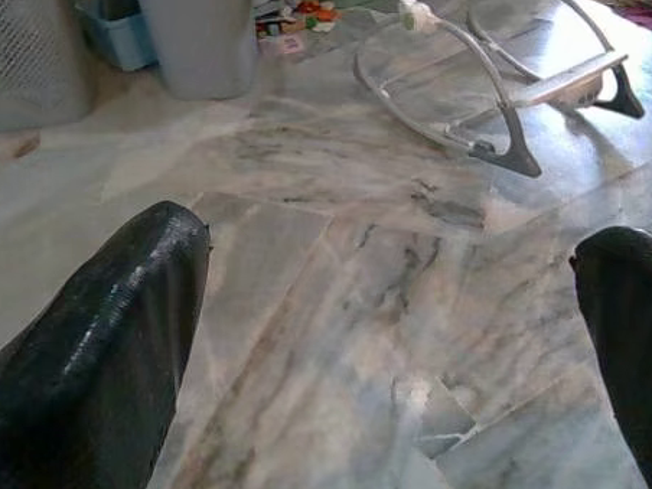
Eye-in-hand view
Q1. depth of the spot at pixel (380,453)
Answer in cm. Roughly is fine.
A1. Approx. 82 cm

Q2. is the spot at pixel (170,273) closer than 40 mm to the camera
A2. No

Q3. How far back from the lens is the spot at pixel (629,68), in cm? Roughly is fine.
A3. Approx. 150 cm

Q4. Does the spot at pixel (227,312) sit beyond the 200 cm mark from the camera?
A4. No

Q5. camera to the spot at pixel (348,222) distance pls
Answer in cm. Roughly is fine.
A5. Approx. 114 cm

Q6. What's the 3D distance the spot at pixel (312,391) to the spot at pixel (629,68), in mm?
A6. Approx. 1217 mm

